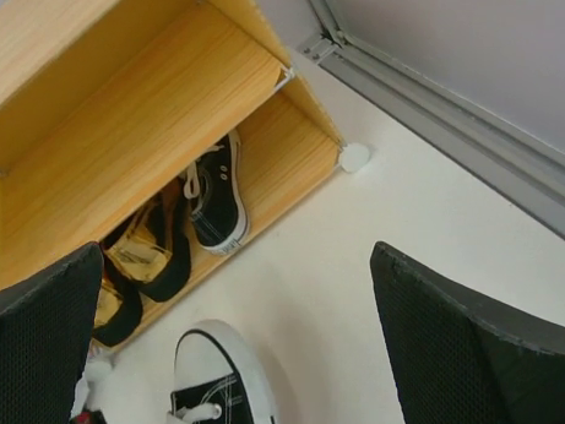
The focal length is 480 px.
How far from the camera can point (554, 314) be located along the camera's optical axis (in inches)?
15.86

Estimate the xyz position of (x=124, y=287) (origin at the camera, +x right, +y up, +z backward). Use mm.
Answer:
(-192, -91, -572)

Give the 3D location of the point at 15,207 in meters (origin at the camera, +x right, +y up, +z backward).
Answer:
(-0.347, 0.005, -0.592)

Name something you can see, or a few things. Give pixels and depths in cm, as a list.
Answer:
- cabinet (96,101): 64.8 cm
- grey wall rail (487,137): 52.9 cm

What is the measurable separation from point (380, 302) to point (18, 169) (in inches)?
25.55

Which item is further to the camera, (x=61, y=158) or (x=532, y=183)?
(x=61, y=158)

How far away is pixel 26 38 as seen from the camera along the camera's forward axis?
16.42 inches

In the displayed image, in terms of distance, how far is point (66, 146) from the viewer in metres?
0.62

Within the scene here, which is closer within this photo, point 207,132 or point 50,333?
point 50,333

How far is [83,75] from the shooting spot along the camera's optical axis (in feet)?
2.07

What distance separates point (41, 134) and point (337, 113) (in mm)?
419

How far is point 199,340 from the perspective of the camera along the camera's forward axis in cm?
39.5

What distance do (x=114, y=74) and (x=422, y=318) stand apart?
2.115 feet

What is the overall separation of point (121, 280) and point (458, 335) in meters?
0.53

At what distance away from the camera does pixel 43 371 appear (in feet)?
0.34

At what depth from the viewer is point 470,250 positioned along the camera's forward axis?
461 millimetres

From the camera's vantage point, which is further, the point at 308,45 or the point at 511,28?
the point at 308,45

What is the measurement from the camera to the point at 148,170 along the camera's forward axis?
50.3 cm
